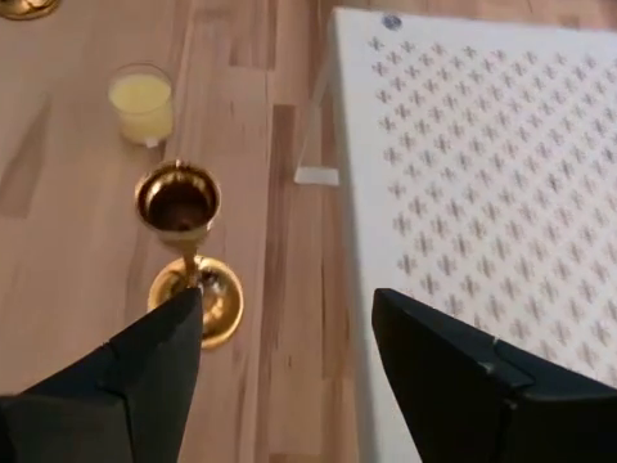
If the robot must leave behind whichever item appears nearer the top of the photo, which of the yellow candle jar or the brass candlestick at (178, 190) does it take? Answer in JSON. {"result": "the brass candlestick"}
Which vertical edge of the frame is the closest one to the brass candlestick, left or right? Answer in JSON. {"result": "left"}
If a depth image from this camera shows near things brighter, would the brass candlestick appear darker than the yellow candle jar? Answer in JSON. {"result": "no"}
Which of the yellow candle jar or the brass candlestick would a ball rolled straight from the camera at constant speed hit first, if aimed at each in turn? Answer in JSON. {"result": "the brass candlestick"}
